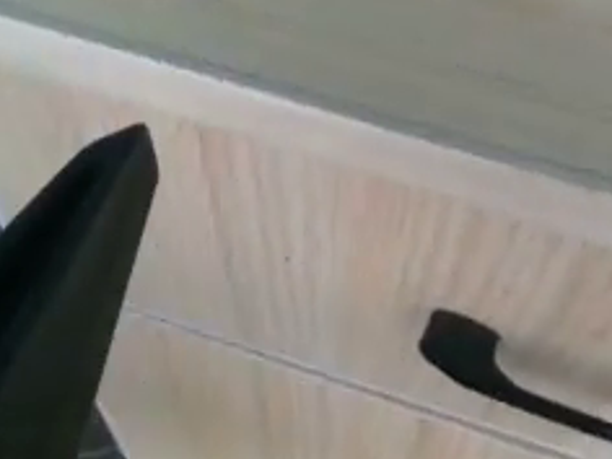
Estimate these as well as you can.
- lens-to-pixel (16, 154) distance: 27.0 cm
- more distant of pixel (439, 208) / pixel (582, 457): Pixel (582, 457)
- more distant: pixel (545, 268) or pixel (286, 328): Pixel (286, 328)
